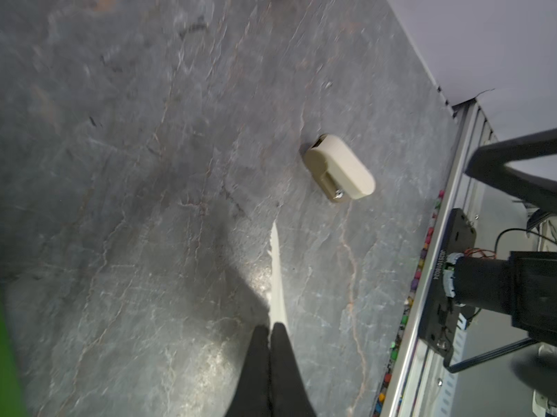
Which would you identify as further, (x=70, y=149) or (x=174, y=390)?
(x=174, y=390)

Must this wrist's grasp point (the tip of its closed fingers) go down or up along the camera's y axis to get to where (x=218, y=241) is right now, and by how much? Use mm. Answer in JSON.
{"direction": "up", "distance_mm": 25}

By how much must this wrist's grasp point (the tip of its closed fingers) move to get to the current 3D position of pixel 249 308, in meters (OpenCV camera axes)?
(-0.018, 0.028, 0.097)

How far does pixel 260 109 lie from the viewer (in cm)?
20.9

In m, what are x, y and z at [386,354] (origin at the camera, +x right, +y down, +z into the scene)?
(0.123, 0.158, 0.281)

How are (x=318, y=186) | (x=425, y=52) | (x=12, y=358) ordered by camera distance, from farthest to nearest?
(x=425, y=52) > (x=318, y=186) > (x=12, y=358)

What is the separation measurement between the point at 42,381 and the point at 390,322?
1.024 feet

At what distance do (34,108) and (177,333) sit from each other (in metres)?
0.158

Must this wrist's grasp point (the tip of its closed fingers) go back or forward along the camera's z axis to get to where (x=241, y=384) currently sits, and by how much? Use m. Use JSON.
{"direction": "back", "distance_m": 0.029}

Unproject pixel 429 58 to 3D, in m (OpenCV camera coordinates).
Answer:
(0.250, -0.235, 0.405)

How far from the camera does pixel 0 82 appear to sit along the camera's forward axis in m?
0.119

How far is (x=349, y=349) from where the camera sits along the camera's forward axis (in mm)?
251

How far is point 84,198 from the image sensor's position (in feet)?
0.450

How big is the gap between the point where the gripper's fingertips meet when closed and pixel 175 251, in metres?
0.099

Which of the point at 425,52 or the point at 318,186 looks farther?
the point at 425,52

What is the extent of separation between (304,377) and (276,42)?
0.294 meters

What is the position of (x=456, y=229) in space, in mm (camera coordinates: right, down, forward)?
(263, 30, 369)

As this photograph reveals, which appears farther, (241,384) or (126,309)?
(126,309)

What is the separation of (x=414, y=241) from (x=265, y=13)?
30.6cm

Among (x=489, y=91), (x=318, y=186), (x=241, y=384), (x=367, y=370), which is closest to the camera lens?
(x=241, y=384)

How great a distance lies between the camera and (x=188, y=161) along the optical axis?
0.172 metres

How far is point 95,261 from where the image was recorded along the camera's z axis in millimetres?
139

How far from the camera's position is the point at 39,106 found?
12.8 cm

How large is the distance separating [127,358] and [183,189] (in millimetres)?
109

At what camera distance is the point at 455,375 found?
0.357 meters

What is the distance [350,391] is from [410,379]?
4.26 inches

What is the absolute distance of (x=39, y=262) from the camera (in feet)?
0.409
